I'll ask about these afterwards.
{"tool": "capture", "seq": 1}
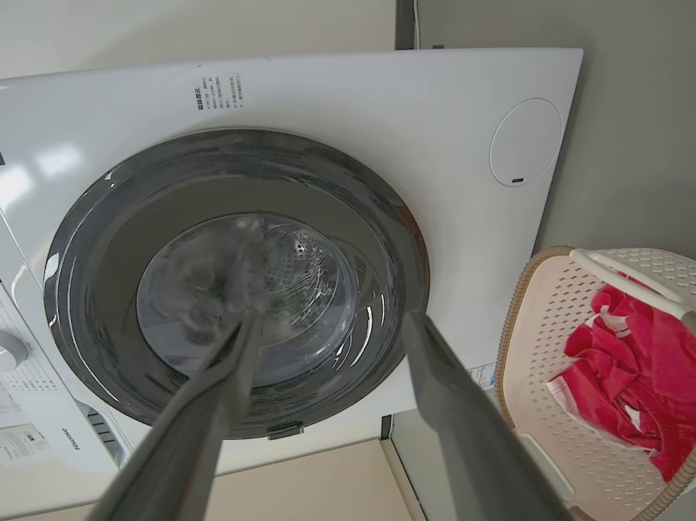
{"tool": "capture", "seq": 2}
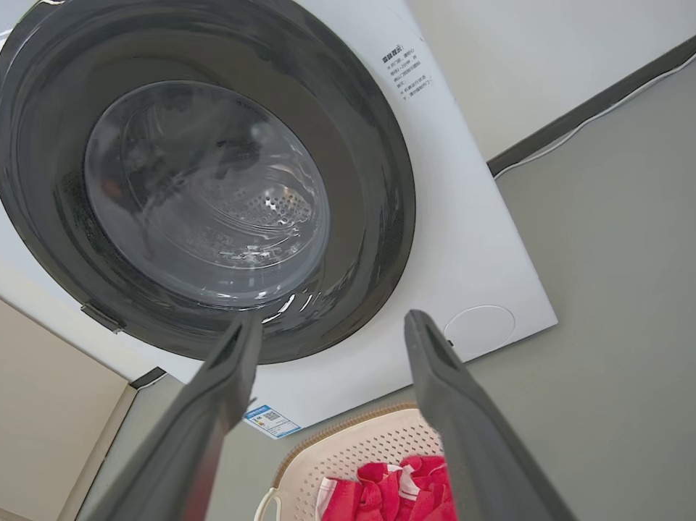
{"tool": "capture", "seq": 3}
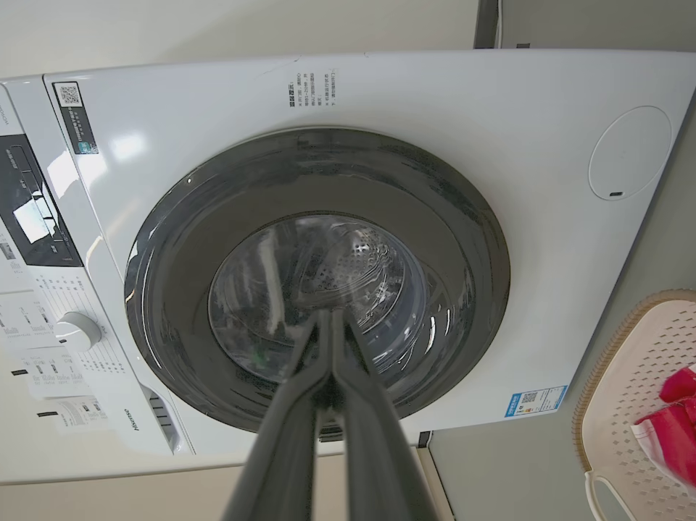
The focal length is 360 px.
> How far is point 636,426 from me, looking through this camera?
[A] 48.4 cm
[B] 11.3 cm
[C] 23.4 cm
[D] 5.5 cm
A
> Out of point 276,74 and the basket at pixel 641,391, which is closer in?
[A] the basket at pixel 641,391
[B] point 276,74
B
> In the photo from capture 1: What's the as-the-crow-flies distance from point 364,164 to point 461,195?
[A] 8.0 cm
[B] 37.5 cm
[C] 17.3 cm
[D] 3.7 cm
C
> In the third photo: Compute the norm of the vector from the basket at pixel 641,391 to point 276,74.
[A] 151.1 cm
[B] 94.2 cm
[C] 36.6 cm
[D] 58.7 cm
D
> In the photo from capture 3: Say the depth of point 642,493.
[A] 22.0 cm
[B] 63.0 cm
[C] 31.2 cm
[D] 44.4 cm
D
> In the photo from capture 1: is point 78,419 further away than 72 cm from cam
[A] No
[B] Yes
A
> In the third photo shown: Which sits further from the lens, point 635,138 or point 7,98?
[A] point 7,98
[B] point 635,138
B
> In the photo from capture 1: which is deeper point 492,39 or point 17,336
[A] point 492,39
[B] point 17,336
A
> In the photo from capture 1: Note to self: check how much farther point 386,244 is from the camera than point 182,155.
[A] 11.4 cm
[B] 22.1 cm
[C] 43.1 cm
A
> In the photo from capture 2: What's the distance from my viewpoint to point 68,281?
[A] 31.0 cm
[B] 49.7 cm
B
